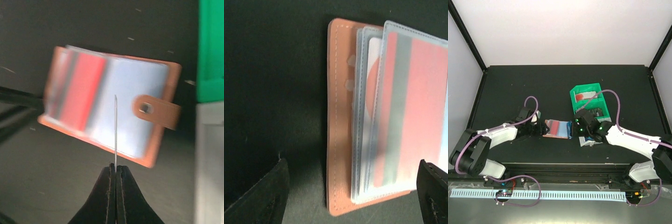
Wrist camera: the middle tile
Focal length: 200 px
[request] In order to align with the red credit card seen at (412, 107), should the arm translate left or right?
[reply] To line up with the red credit card seen at (412, 107), the gripper must shift right.
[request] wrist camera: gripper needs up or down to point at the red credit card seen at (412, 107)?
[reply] In the gripper's camera frame, the direction toward the red credit card seen at (412, 107) is up.
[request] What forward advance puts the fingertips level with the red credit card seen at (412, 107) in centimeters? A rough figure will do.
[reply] The axial distance from the jaws to the red credit card seen at (412, 107) is 4 centimetres.
